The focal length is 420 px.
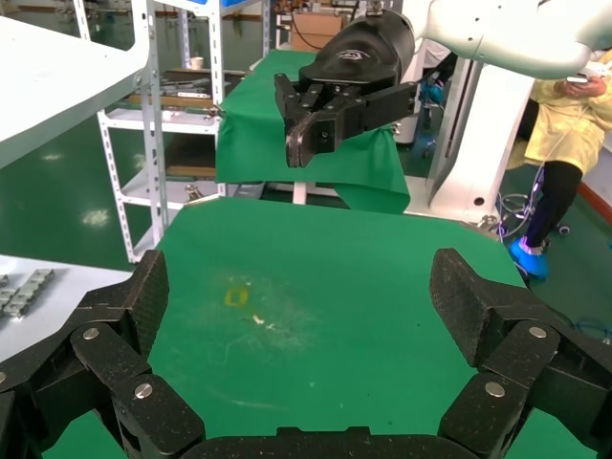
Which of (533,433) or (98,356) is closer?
(98,356)

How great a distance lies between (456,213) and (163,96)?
1372mm

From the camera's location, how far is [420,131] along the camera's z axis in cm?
383.7

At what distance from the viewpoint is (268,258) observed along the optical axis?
676 millimetres

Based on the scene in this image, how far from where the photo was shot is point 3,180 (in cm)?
242.2

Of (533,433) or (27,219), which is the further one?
(27,219)

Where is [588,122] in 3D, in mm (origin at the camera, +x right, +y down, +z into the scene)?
(1212, -460, 1903)

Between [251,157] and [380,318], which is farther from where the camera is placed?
[251,157]

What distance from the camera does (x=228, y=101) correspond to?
137.6 cm

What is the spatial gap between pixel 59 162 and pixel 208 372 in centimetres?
280.6

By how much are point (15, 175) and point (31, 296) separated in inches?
91.75

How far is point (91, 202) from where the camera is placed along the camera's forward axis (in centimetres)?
232.2

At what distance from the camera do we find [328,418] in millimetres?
448

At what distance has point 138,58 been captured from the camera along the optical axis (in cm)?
62.6

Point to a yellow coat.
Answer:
(579, 106)

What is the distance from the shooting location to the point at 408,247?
0.752 meters

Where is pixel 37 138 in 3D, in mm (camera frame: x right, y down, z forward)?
(-263, -90, 385)

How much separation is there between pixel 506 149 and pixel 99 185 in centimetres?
221.6
